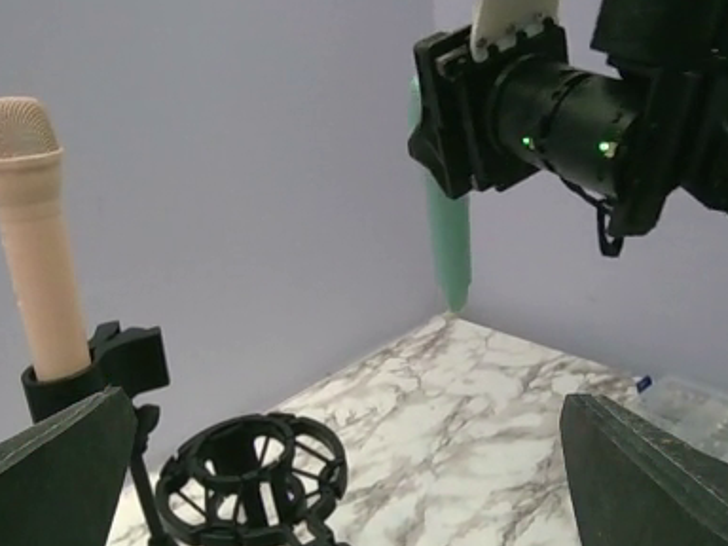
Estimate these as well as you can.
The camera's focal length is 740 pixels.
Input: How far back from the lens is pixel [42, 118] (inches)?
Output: 16.5 in
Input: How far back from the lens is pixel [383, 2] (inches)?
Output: 39.4 in
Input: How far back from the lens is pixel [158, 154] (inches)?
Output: 32.3 in
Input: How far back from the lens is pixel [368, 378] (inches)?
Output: 41.0 in
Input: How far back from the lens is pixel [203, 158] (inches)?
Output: 33.8 in
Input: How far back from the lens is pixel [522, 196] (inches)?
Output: 41.9 in
